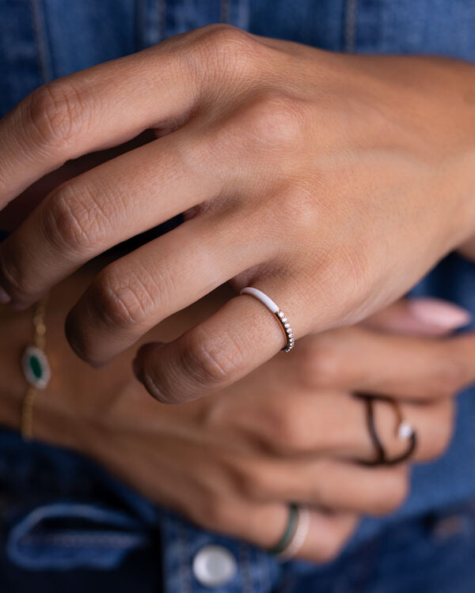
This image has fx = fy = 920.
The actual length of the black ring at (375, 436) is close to 2 centimetres.
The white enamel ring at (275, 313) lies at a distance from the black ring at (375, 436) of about 8 centimetres.
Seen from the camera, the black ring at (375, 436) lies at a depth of 27 centimetres.
